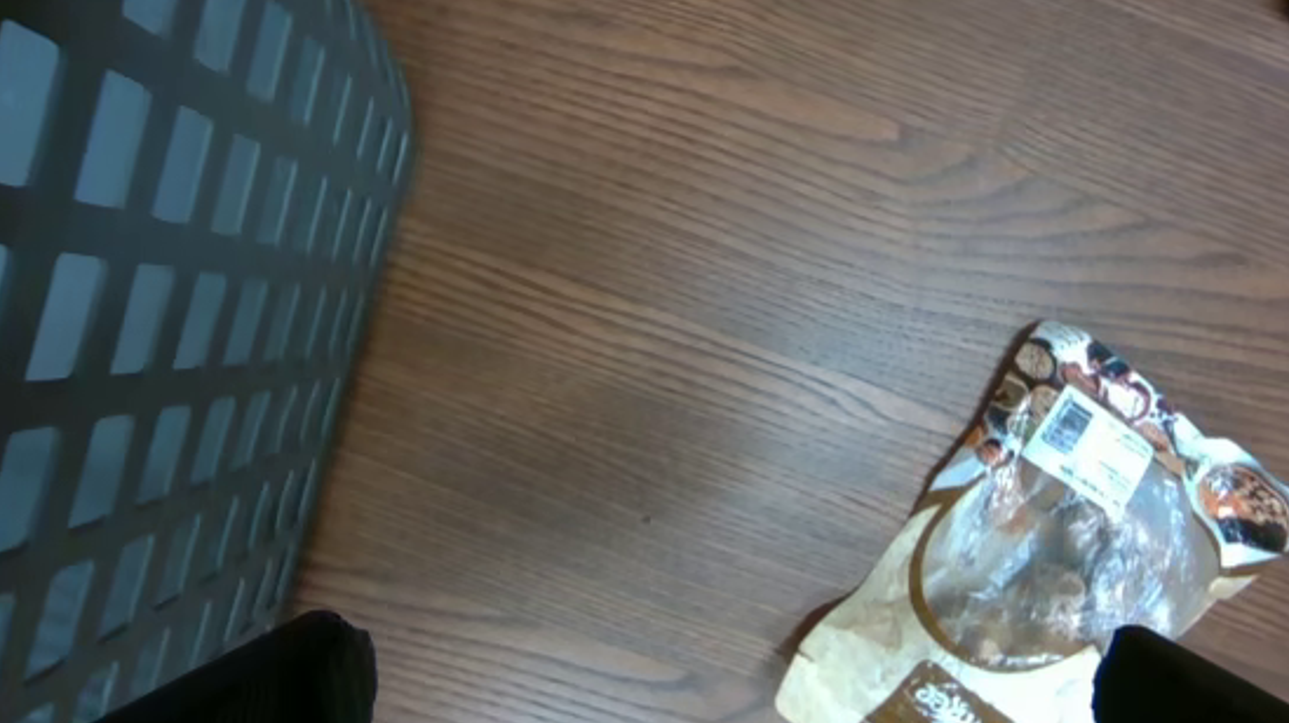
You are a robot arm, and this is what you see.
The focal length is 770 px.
Should the operator aim the camera further right or left to push the dark grid-walled basket at <196, 118> out of the frame sooner? Format: JSON
Answer:
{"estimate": "right"}
If the camera had to dodge the tan snack pouch, which way should it dodge, left or right? Format: JSON
Answer:
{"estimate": "left"}
